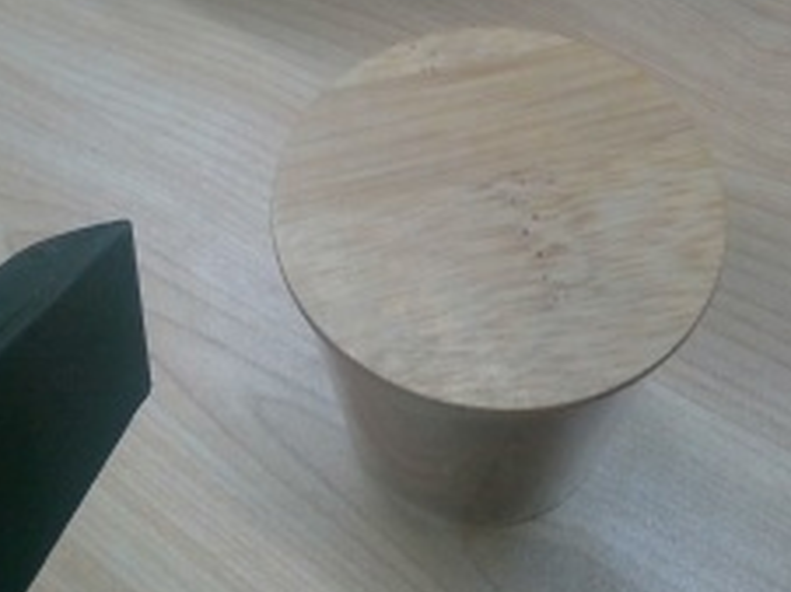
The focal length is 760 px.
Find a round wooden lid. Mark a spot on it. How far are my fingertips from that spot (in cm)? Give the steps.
Where the fingertips would meet: at (492, 241), depth ≈ 11.2 cm
Round wooden lid: at (498, 194), depth ≈ 11.0 cm
Forward = object depth − fingertip depth = 11.0 − 11.2 = -0.2 cm
Right of the fingertips ≈ 0.1 cm
Down from the fingertips ≈ -0.7 cm
Total distance = √(forward² + right² + down²) = √((-0.2)² + 0.1² + (-0.7)²) = 0.7 cm
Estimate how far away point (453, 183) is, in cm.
11.1
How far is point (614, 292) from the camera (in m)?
0.10
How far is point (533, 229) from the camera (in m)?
0.11
